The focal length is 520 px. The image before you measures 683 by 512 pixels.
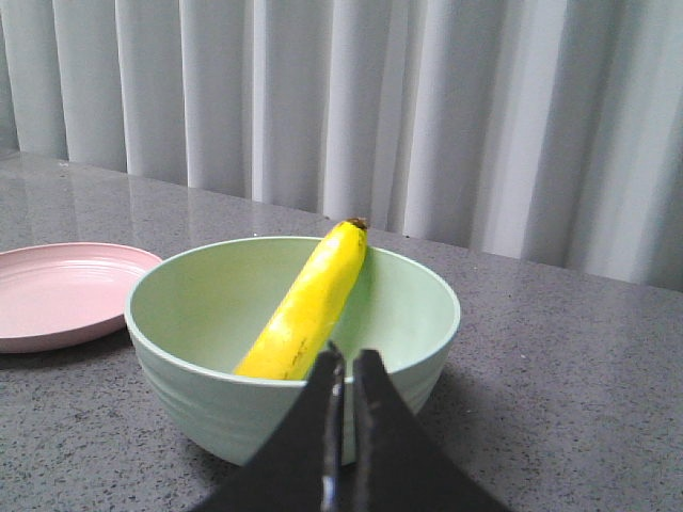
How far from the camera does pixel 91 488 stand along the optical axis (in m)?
0.288

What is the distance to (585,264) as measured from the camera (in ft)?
2.215

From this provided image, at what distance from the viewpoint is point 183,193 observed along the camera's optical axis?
883mm

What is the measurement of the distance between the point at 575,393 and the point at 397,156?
0.436 m

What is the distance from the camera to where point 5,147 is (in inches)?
45.36

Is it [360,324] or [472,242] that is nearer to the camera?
[360,324]

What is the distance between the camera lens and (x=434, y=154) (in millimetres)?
705

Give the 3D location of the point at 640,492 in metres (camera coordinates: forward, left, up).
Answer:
(0.310, -0.174, -0.146)

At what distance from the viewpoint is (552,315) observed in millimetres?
528

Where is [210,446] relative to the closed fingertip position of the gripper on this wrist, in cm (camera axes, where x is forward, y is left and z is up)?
(15.4, 7.0, -7.2)

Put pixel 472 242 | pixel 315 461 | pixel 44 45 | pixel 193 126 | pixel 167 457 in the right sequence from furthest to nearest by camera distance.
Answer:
pixel 44 45, pixel 193 126, pixel 472 242, pixel 167 457, pixel 315 461

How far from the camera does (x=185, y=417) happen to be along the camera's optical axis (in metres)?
0.265

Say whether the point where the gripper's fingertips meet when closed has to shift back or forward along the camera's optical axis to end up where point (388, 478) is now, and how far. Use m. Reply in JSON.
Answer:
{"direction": "back", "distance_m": 0.048}

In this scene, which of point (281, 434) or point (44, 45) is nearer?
point (281, 434)

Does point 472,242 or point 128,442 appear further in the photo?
point 472,242

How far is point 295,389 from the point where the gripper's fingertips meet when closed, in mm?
123

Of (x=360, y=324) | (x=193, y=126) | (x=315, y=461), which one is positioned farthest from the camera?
(x=193, y=126)

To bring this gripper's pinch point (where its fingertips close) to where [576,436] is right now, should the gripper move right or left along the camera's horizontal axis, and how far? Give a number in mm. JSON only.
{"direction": "right", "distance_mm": 155}

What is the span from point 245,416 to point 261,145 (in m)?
0.647

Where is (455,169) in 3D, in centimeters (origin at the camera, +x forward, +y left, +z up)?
(70.8, -14.8, 10.3)

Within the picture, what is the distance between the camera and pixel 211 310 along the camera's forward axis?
0.380 metres

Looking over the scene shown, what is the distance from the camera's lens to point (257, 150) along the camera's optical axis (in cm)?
84.6

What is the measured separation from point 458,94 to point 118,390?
0.521 meters

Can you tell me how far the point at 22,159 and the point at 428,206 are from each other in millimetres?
842

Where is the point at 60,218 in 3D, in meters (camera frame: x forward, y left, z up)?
(0.726, 0.393, 0.037)

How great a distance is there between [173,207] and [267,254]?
0.451 metres

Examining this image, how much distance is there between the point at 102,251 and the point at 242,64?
411mm
